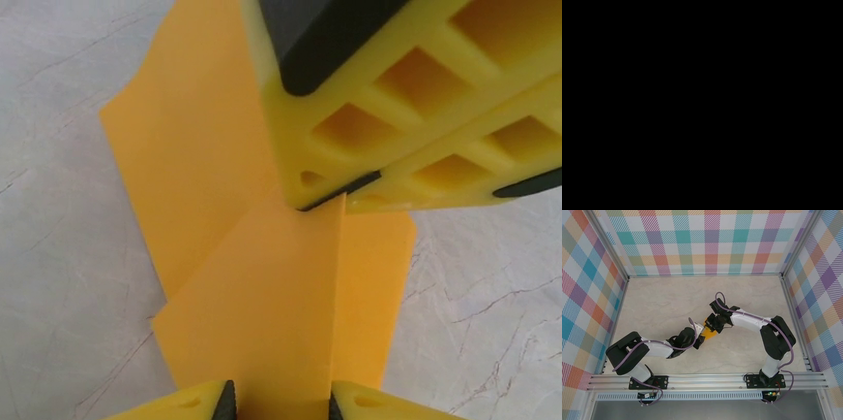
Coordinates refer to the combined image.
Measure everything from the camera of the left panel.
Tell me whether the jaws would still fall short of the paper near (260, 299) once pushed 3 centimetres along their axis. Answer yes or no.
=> No
